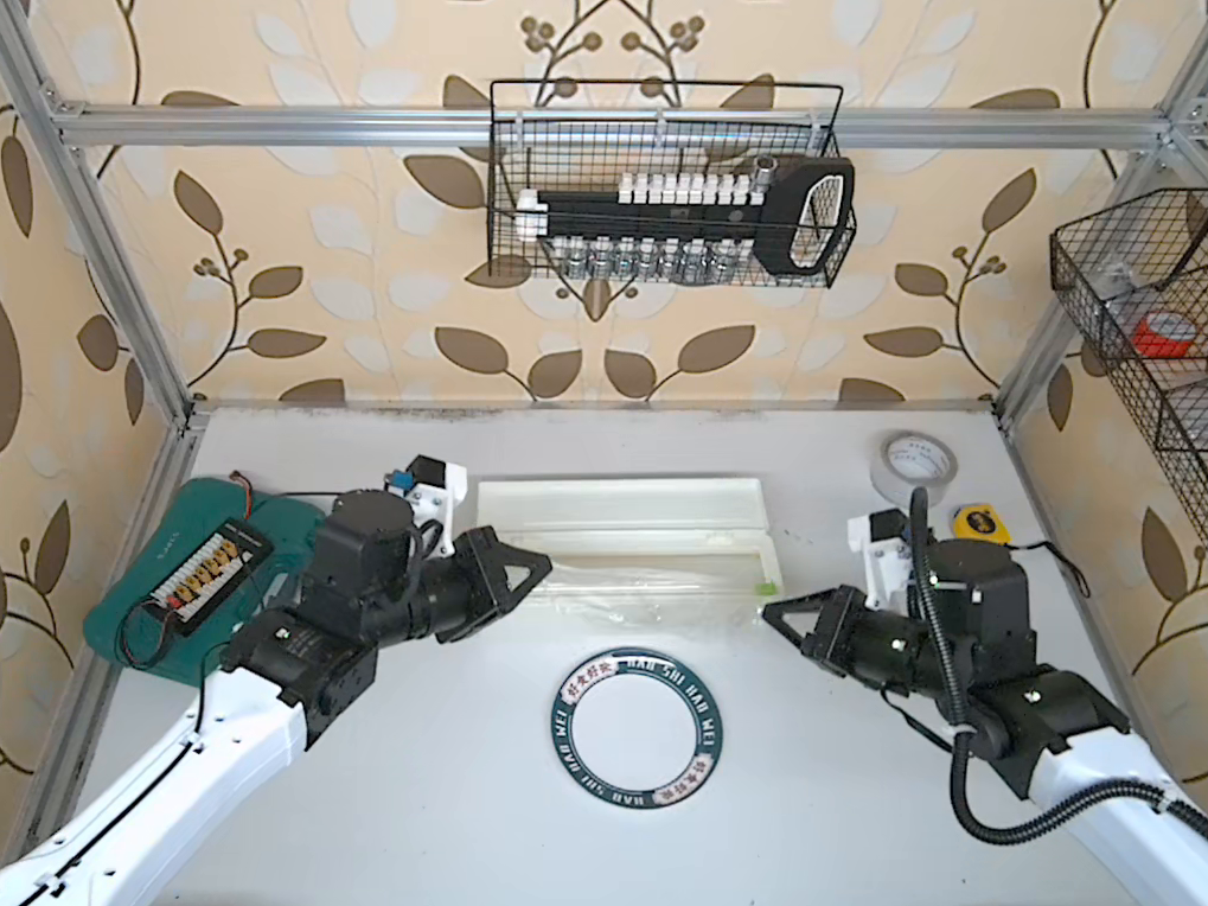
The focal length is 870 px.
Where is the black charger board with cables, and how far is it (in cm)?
(192, 591), 96.2 cm
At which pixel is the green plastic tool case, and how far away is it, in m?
(123, 627), 0.937 m
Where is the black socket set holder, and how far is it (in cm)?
(790, 218), 85.8 cm
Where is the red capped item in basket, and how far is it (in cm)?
(1157, 333), 82.1 cm
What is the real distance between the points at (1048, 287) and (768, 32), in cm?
39.1
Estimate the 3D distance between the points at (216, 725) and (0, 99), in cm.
75.1
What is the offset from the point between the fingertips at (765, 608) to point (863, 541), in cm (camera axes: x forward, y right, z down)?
-5.4, 7.0, -6.5
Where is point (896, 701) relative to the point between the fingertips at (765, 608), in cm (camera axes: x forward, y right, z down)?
-11.3, 7.4, 5.8
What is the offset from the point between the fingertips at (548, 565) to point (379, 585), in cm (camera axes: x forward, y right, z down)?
-15.1, -11.8, 0.2
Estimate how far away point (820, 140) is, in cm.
92.5
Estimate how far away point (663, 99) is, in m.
0.925
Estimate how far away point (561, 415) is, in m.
1.239
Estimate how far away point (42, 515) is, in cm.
95.9
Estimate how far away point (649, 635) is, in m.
0.814
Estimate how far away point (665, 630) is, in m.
0.820
